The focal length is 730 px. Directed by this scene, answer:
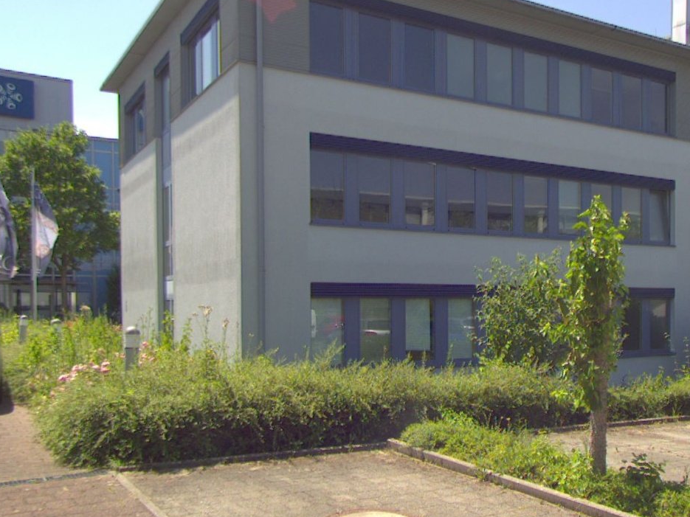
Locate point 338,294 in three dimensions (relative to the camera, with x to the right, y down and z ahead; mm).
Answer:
(-130, 805, 16729)

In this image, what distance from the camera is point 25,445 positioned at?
24.8 ft

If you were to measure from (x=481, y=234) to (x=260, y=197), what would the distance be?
19.4 feet

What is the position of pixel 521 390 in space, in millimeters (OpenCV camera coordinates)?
(2246, 1609, 9068)

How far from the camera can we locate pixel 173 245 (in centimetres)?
2058

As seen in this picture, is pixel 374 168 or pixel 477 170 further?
pixel 477 170

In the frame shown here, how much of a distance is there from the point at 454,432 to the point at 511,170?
13209 mm

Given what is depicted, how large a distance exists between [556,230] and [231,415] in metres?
14.6

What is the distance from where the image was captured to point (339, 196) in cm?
1700

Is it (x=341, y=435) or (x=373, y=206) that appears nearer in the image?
(x=341, y=435)

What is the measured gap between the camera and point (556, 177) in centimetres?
1988

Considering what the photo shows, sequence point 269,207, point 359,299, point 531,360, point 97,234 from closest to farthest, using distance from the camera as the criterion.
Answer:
1. point 531,360
2. point 269,207
3. point 359,299
4. point 97,234

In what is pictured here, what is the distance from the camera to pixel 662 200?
22008mm

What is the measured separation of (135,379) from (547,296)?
4.38m

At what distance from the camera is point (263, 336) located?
1550 cm

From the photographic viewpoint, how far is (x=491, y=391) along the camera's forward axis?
8971 millimetres

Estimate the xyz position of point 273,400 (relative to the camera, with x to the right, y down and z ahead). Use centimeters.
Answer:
(-73, 140, 751)

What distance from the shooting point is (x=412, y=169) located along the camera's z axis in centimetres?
1797

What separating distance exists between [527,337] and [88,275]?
40.9m

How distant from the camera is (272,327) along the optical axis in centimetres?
1578

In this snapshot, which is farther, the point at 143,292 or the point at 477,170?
the point at 143,292

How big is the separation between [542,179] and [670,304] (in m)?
6.03

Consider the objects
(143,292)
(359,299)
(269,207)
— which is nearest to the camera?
(269,207)
